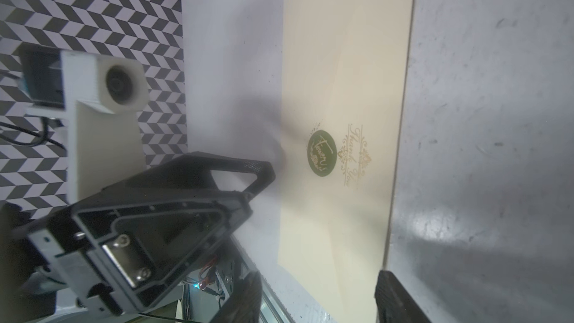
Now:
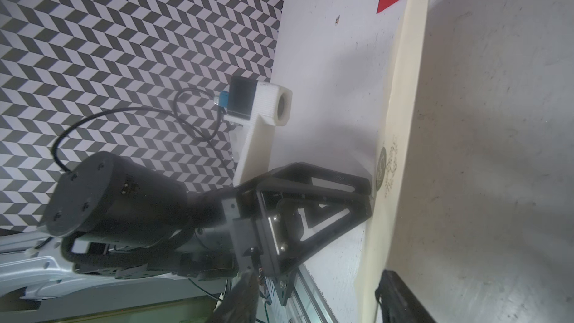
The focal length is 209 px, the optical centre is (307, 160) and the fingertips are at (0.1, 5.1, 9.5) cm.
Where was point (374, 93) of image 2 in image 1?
[279, 43]
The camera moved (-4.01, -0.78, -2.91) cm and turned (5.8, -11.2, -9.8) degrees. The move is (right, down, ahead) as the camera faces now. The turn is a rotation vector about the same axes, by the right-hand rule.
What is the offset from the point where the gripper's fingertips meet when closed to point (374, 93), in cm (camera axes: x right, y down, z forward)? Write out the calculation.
In image 1: (279, 43)
Lens distortion: small
With the camera's turn undone = (279, 43) rotated by (-5.8, 11.2, 9.8) degrees = (338, 70)
Parallax in x = 338 - 374 = -36 px
Pixels from centre = 338 - 307 = 31 px
Depth = (focal length × move right - pixels from centre × move ahead) / parallax = (209 × (-4.01) - 31 × (-2.91)) / (-36) = (-838.09 - (-90.21)) / (-36) = -747.88 / (-36) = 20.8 cm
Right of the camera ≈ 6.6 cm
Down from the camera ≈ -6.3 cm
Offset = (right, down, depth) - fingertips = (6.6, -6.3, 20.8) - (0.1, 5.1, 9.5) = (6.5, -11.4, 11.3) cm
Would closing now pinch that exact spot? no
